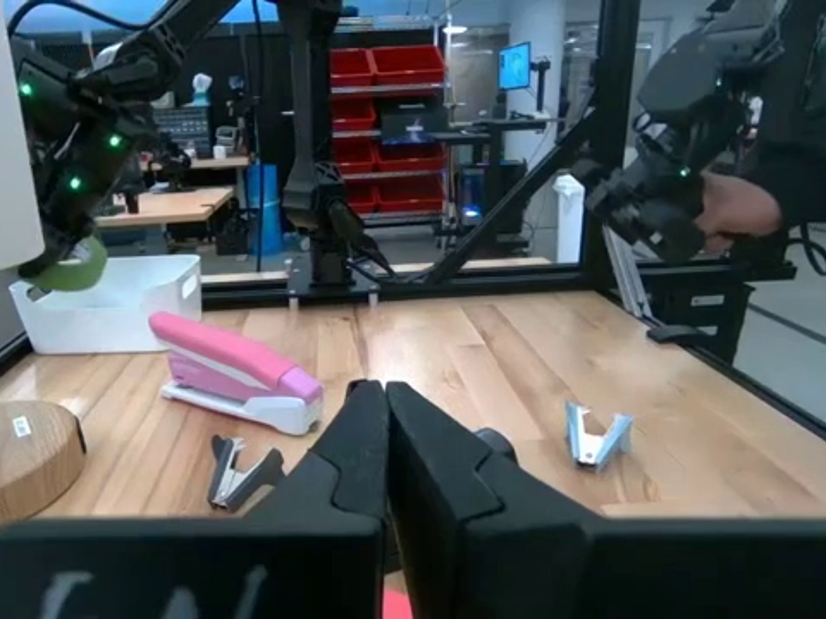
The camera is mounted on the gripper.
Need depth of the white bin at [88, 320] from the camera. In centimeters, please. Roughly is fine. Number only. 61
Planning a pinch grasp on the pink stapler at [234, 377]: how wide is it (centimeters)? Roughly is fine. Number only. 7
